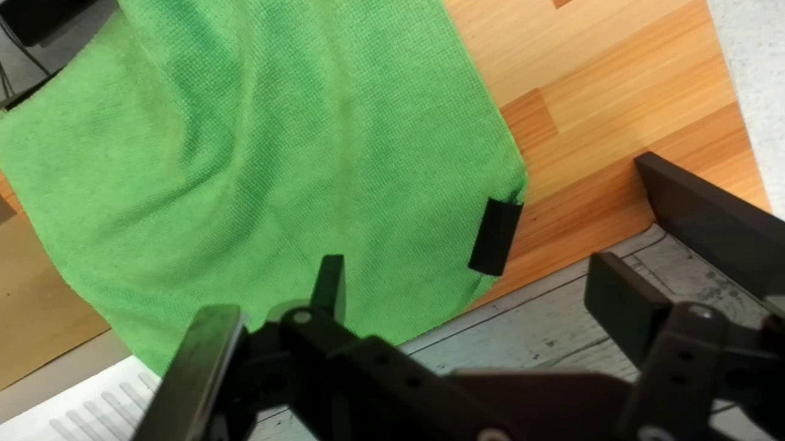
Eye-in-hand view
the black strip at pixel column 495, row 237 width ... 0.02 m
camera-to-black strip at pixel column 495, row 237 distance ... 0.28 m
